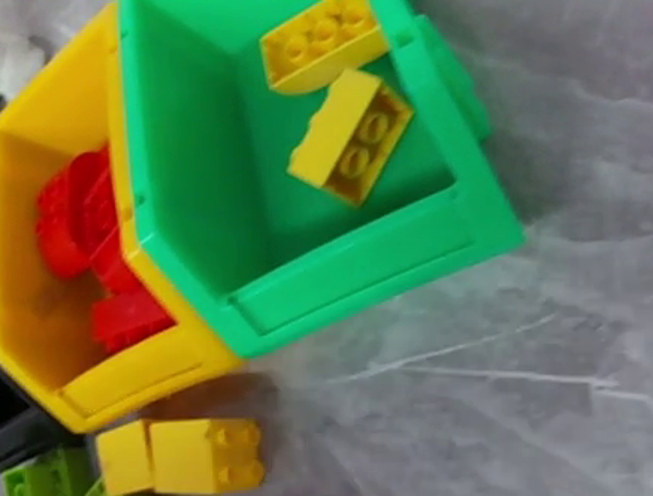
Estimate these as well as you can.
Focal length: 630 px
Query: If I'm looking through this camera, how far away is the spot at pixel 105,3?
Result: approx. 43.3 centimeters
Query: Camera distance of the spot at pixel 99,193?
Result: approx. 29.2 centimeters
Query: How far back from the lens is the green bin at 354,286?
Result: approx. 22.2 centimeters
Query: the spot at pixel 181,79 further from lens than the yellow bin at 11,159
Write 1 for yes and 0 for no.
Result: 0
